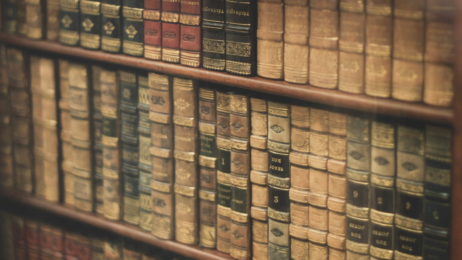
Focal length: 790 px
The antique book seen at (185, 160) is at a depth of 99.9 cm.
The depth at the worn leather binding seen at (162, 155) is 101.0 cm.
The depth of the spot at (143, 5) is 98.1 cm.
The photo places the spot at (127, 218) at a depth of 108.4 cm.
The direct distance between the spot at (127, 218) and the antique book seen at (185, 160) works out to 14.6 cm.
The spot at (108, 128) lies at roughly 105.2 cm from the camera.
